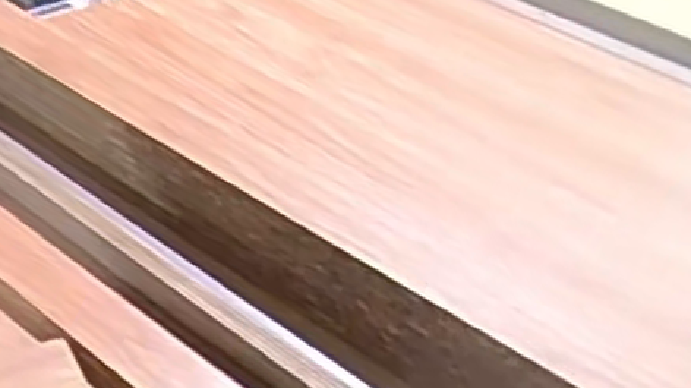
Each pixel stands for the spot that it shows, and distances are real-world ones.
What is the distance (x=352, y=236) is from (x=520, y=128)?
24.2 centimetres

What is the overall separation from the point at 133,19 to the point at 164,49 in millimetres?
54

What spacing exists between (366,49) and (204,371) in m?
0.404

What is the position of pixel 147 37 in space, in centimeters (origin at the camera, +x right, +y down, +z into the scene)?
(-15.8, -12.5, 82.3)

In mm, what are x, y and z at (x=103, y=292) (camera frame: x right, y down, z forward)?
(-137, 55, 580)

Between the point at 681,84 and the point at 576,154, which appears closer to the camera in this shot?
the point at 576,154

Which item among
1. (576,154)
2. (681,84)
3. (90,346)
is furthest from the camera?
(681,84)

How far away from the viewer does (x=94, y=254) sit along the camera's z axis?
601mm

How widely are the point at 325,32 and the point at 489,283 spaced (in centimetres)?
34.7

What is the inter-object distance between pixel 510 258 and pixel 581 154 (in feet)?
0.541

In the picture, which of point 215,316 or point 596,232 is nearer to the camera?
point 215,316

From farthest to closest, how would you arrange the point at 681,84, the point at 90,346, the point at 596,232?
the point at 681,84
the point at 596,232
the point at 90,346

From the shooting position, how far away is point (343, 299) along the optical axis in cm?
61.4

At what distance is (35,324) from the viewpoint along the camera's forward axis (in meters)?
0.562

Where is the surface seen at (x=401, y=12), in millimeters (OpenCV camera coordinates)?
(49, -161, 939)

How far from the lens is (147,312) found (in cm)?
57.4

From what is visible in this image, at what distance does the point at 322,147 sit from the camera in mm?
730

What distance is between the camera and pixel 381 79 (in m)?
0.836

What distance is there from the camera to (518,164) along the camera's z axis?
29.86 inches

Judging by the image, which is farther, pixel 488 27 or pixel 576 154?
pixel 488 27

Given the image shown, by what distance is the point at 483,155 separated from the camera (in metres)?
0.762

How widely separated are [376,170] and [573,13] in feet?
1.255

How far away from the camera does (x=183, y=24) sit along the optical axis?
84.9 centimetres
